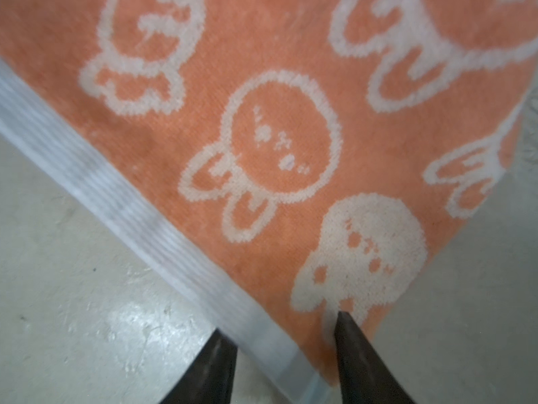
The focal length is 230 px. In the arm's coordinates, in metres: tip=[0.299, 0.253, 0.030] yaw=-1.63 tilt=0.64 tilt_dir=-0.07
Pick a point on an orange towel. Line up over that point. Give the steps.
Orange towel: pixel (312, 129)
Where the gripper would land: (285, 316)
Error right in the image ≈ 0.011 m
Error up in the image ≈ 0.077 m
Image right, in the arm's axes = (cos(yaw), sin(yaw)) = (cos(-1.63), sin(-1.63)) = (-0.059, -0.998)
Image up, in the arm's axes = (-sin(yaw), cos(yaw)) = (0.998, -0.059)
Move = error right * image right + error up * image up = 0.011 * (-0.059, -0.998) + 0.077 * (0.998, -0.059) = (0.076, -0.016) m
Goal = tip + move = (0.299, 0.253) + (0.076, -0.016) = (0.375, 0.237) m
Distance to move = sqrt(0.076^2 + (-0.016)^2) = 0.078 m
Lined up already (within 0.02 m)? 0.078 >= 0.02, so no
